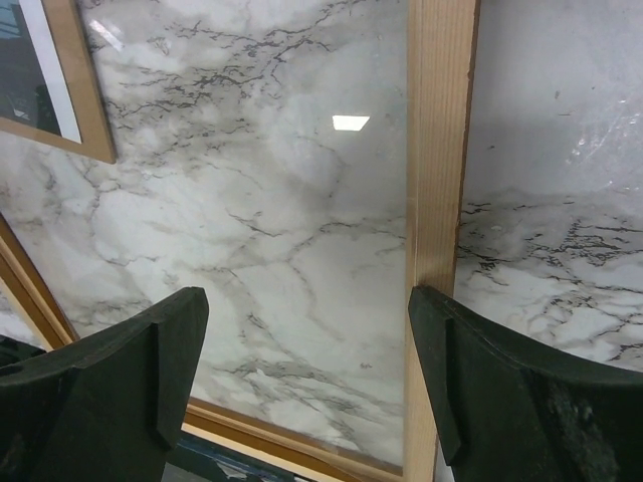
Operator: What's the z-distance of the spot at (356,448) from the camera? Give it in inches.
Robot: Somewhere near 10.8 in.
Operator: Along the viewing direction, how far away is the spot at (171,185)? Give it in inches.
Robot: About 7.9 in.
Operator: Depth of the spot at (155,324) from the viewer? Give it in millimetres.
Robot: About 103 mm.
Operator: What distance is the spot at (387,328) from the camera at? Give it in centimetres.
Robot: Estimated at 19.9 cm.
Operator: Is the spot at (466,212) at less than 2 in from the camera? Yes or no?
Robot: no
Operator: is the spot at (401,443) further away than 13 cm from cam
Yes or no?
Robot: yes
